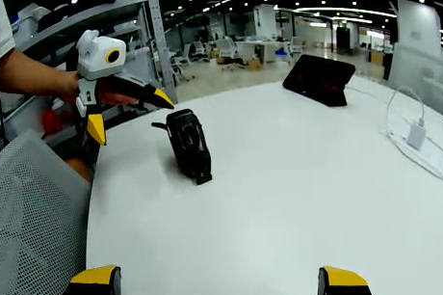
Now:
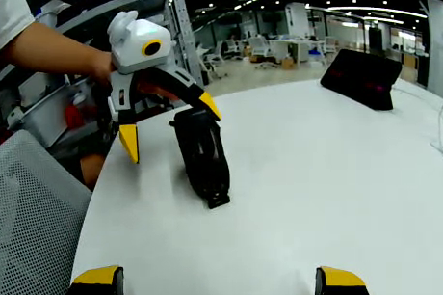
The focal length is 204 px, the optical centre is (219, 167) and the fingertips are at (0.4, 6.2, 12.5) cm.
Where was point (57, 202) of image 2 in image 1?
[62, 195]
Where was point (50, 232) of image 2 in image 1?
[57, 222]
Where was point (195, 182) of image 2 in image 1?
[185, 168]
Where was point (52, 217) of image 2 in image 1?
[58, 208]
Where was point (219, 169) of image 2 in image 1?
[204, 156]
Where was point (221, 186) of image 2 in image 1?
[205, 169]
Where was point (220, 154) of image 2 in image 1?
[203, 146]
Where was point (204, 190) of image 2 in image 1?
[192, 173]
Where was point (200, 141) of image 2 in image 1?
[190, 134]
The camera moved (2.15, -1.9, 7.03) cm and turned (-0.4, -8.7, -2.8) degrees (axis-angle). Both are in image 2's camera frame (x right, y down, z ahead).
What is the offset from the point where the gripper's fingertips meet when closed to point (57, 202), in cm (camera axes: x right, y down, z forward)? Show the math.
Same point in image 1: (62, 195)
Lens distortion: too large to triangulate
Estimated depth ≈ 23.1 cm
Right of the camera ≈ -24.3 cm
Down from the camera ≈ 5.3 cm
From the fingertips = (right, down, depth) - fingertips = (-24.3, 5.3, 23.1) - (0.4, 6.2, 12.5) = (-24.7, -0.9, 10.6) cm
Between the fingers? no
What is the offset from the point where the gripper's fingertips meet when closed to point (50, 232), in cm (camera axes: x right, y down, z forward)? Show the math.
Same point in image 1: (57, 222)
Lens distortion: too large to triangulate
Estimated depth ≈ 19.6 cm
Right of the camera ≈ -23.1 cm
Down from the camera ≈ 8.9 cm
From the fingertips = (right, down, depth) - fingertips = (-23.1, 8.9, 19.6) - (0.4, 6.2, 12.5) = (-23.5, 2.7, 7.1) cm
Between the fingers? no
